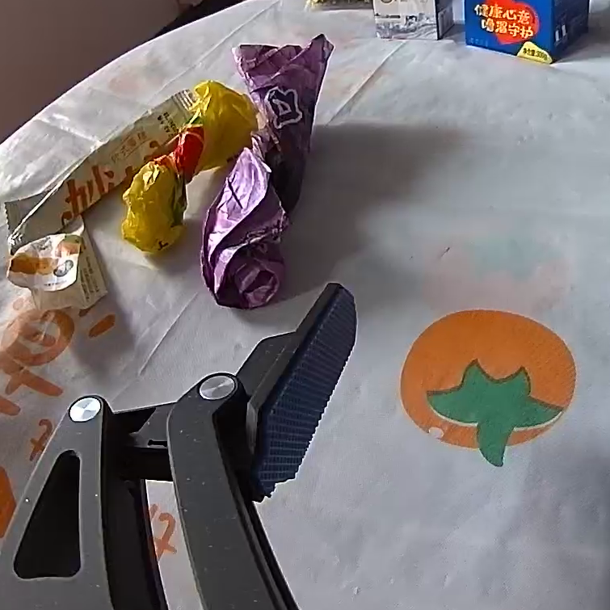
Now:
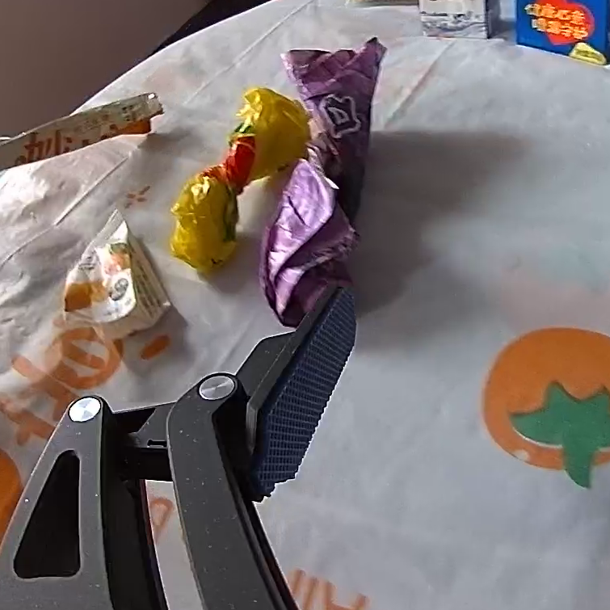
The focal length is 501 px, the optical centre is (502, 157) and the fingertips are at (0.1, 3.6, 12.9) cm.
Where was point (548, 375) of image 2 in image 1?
[467, 355]
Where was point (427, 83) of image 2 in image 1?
[374, 81]
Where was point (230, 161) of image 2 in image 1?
[179, 150]
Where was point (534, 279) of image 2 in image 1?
[462, 265]
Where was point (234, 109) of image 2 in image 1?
[187, 103]
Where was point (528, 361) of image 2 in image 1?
[449, 342]
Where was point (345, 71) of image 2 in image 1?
[290, 65]
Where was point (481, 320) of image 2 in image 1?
[407, 303]
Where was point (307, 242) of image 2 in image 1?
[241, 223]
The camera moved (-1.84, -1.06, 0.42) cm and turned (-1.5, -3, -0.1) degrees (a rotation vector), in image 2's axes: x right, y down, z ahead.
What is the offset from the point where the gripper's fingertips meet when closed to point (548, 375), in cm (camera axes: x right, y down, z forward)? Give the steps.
Match in image 1: (467, 355)
Lens distortion: too large to triangulate
Estimated depth ≈ 15.0 cm
Right of the camera ≈ 1.5 cm
Down from the camera ≈ 7.0 cm
Offset = (right, down, depth) - fingertips = (1.5, 7.0, 15.0) - (0.1, 3.6, 12.9) = (1.4, 3.4, 2.1) cm
Between the fingers? no
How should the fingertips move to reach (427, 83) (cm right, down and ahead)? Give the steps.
Match in image 1: (374, 81)
Lens distortion: too large to triangulate
Estimated depth ≈ 31.5 cm
Right of the camera = (x - centre x) × depth / focal length = (427 - 502) × 31.5 / 501 = -4.7 cm
Down from the camera = (y - centre y) × depth / focal length = (83 - 157) × 31.5 / 501 = -4.7 cm
Offset = (right, down, depth) - fingertips = (-4.7, -4.7, 31.5) - (0.1, 3.6, 12.9) = (-4.8, -8.3, 18.6) cm
Between the fingers? no
